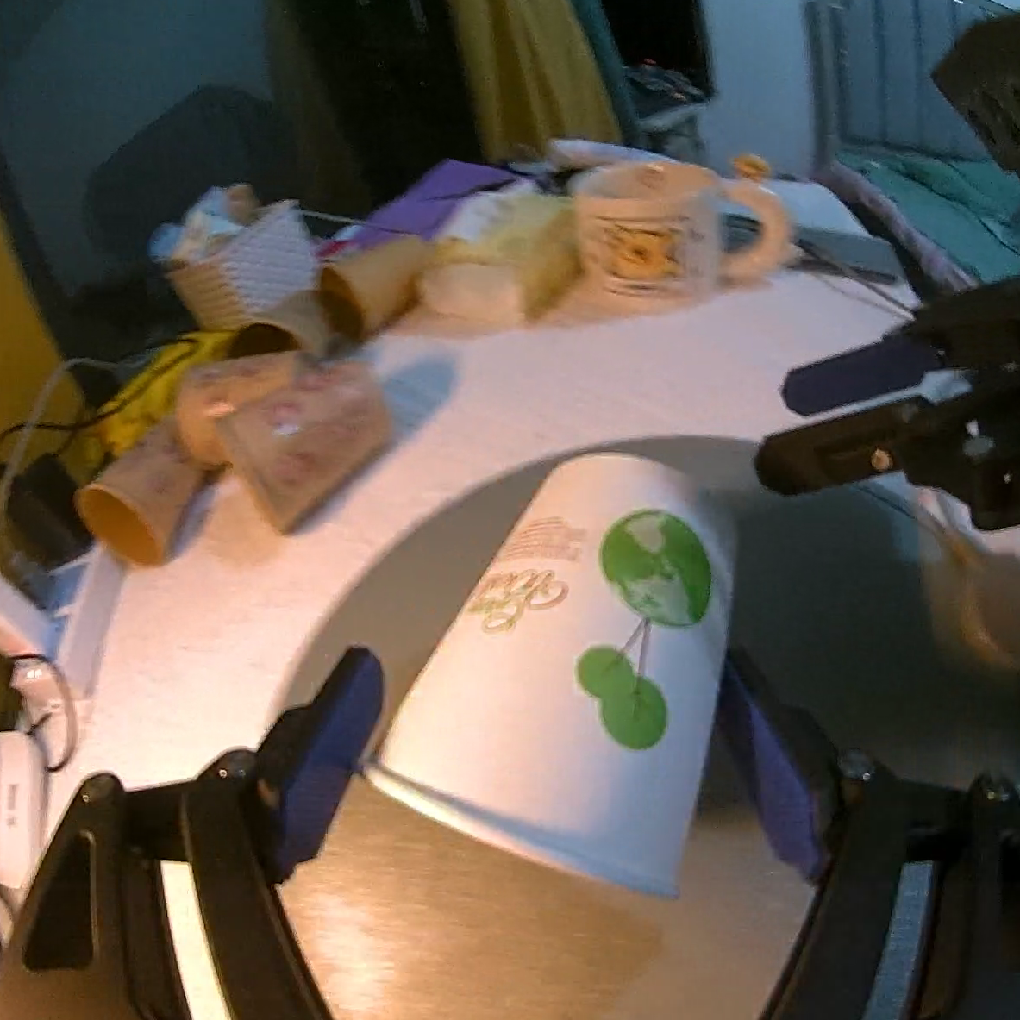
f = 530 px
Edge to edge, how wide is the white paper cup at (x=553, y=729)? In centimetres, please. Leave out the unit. 4.9
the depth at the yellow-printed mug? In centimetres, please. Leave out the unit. 26.7
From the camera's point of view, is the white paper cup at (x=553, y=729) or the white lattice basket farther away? white lattice basket
